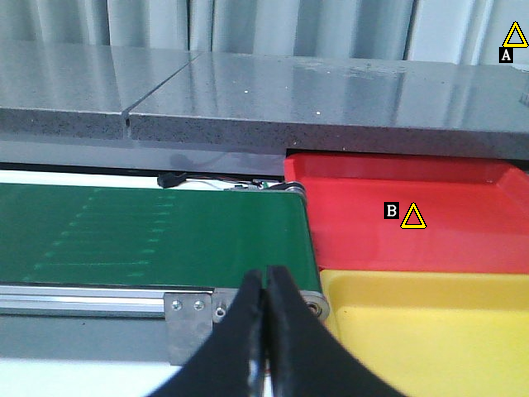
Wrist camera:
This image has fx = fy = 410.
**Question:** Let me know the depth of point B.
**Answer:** I'd estimate 0.509 m.

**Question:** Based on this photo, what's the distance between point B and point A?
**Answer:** Close to 0.863 m.

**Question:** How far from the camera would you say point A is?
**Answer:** Depth: 1.078 m.

